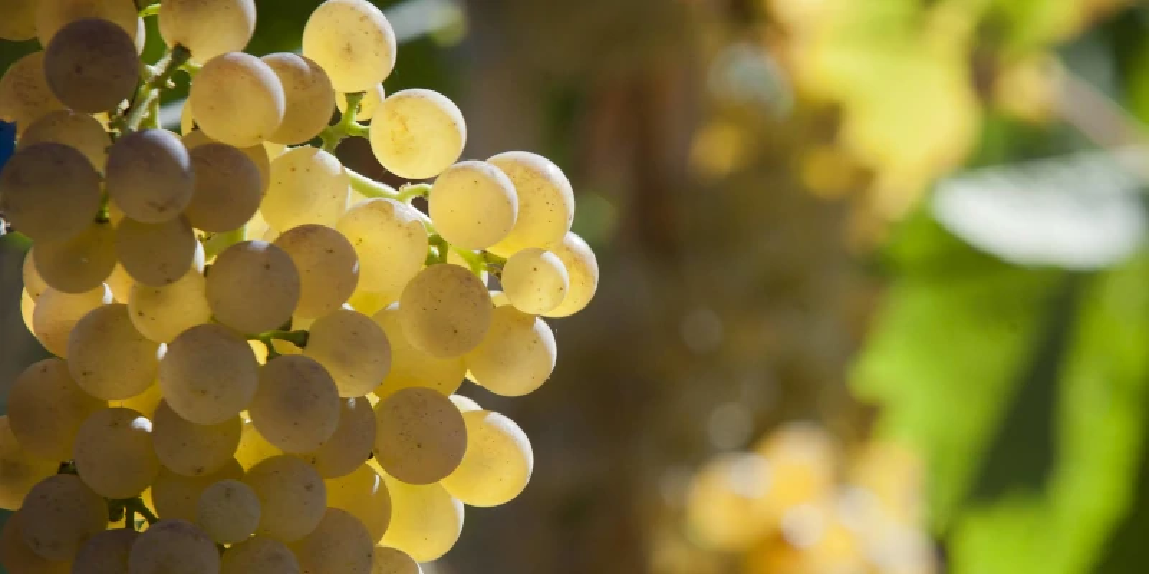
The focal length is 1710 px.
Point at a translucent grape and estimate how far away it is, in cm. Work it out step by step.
Position in the image: (536, 201)
Edges: (533, 154), (537, 246)
Size in pixels = sqrt((537 - 533)^2 + (246 - 154)^2) = 92 px
Physical size ≈ 1.4 cm
Distance from the camera = focal length * physical size / size in pixels = 1710 * 1.4 / 92 = 26.0 cm
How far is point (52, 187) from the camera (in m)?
0.225
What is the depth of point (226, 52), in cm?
24.3
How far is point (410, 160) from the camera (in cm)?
26.9
